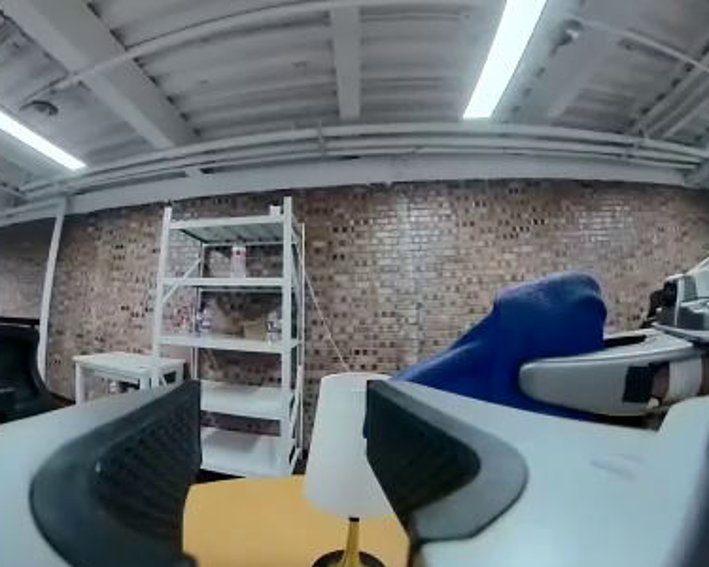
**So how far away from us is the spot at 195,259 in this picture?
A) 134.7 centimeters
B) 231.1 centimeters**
B) 231.1 centimeters

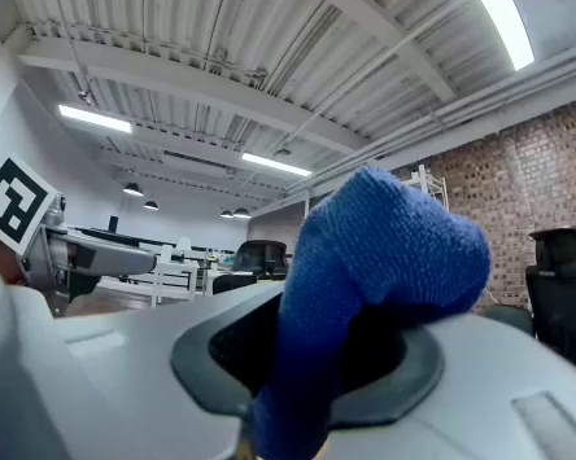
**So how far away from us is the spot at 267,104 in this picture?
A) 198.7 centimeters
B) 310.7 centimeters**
A) 198.7 centimeters

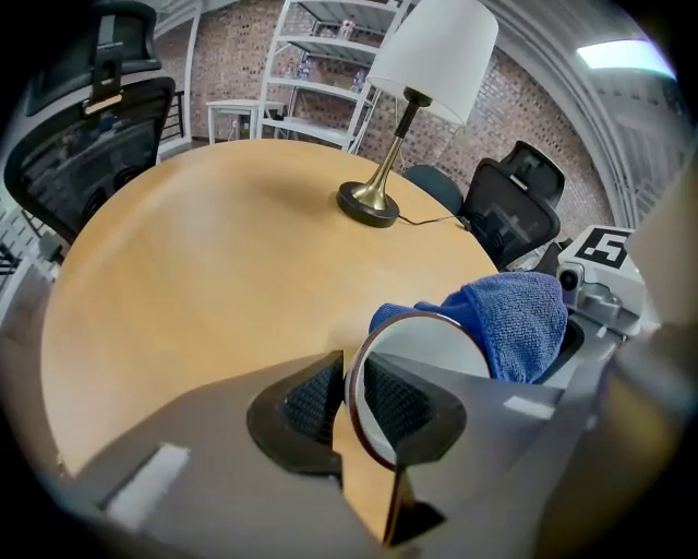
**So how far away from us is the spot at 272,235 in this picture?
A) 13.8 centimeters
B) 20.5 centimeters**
B) 20.5 centimeters

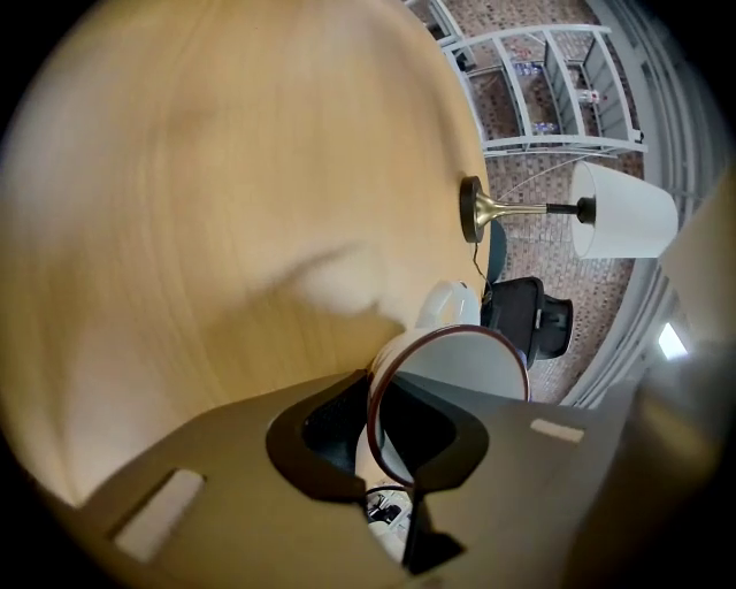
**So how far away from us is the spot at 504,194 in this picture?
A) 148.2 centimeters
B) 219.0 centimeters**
A) 148.2 centimeters

